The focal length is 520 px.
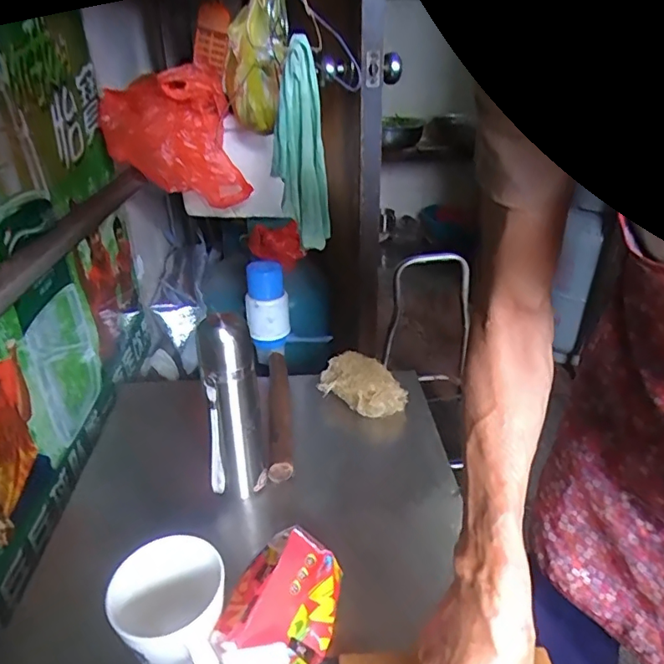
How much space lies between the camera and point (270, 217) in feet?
3.832

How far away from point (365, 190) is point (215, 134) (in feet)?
1.049

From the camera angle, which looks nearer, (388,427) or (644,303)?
(644,303)

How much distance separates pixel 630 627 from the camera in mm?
551

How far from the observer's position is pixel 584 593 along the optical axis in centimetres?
58.1

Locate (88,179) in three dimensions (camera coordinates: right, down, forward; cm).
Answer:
(-43.9, -27.5, 93.8)

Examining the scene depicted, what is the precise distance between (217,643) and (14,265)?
1.465 feet

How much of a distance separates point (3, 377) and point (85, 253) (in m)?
0.319

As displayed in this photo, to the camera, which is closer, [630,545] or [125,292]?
[630,545]

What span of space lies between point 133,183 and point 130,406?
18.27 inches

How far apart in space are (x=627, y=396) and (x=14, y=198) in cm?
77.2

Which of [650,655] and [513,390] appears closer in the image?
[513,390]

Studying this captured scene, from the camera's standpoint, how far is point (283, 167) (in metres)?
0.887

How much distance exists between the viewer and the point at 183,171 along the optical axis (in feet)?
3.305

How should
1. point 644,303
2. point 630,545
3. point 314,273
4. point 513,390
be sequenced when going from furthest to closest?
1. point 314,273
2. point 630,545
3. point 644,303
4. point 513,390

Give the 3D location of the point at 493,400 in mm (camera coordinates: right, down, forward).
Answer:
(123, 52, 396)

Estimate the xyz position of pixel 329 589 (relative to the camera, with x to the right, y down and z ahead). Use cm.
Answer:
(-0.2, 25.1, 50.5)

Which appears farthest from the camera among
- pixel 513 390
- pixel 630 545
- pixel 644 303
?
pixel 630 545

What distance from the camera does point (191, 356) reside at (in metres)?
1.287

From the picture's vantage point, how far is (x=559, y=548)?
59.5 cm

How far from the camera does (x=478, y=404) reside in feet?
1.314

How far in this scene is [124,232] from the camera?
1.116 m

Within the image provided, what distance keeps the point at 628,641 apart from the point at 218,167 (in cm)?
95.4
